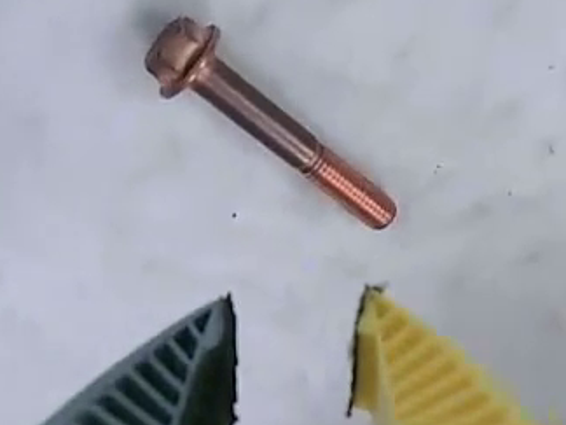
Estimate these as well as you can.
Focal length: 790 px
How far away from the viewer does pixel (259, 65) sit? Tell me briefly.
Answer: The picture puts pixel (259, 65) at a depth of 210 millimeters.
What's the z-distance of pixel (565, 177) from the camera? Tell me briefly.
Answer: The range from the camera to pixel (565, 177) is 227 millimeters.
Tell me the distance from the viewpoint to pixel (102, 58). Tell me briefly.
Answer: The picture puts pixel (102, 58) at a depth of 207 millimeters.
Camera-to-copper-coloured flanged bolt at (271, 123) range? Answer in a sentence.
Answer: The camera's distance to the copper-coloured flanged bolt at (271, 123) comes out to 204 millimeters.
So how far away from us is pixel (393, 207) in this picture? Tell me briefly.
Answer: The depth of pixel (393, 207) is 220 millimeters.
Judge whether pixel (189, 147) lies more than 90 millimeters away from the camera. Return a boolean.
Answer: True
